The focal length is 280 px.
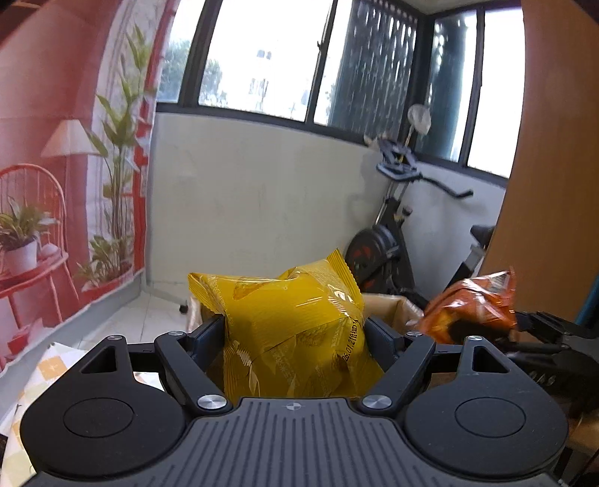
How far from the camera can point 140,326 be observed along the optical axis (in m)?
1.174

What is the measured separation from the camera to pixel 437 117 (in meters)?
1.633

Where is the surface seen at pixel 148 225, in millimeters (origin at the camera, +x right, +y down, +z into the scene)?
(-861, -161, 1449)

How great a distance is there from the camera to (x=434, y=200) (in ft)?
4.748

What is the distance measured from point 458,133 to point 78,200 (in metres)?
2.041

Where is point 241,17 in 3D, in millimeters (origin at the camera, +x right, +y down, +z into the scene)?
(-352, -1493, 1275)

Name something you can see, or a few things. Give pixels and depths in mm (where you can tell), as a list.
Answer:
- yellow snack packet (296, 330): 116 mm
- wooden panel (554, 169)
- exercise bike (393, 240): 1412 mm
- checkered tablecloth (34, 378)
- orange bag (472, 304)
- cardboard box (389, 305): 369 mm

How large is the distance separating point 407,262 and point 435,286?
0.251m

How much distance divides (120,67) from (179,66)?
0.681 m

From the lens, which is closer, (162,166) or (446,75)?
(162,166)

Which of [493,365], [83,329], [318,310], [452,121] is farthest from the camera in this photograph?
[452,121]

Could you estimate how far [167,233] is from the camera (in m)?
1.509

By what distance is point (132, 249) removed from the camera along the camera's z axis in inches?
46.41

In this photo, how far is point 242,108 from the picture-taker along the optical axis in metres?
1.526

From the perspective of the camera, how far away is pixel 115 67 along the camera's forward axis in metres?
0.726

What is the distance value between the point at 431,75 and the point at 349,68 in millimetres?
685

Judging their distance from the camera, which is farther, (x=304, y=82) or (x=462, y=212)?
(x=304, y=82)

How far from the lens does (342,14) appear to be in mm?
1439
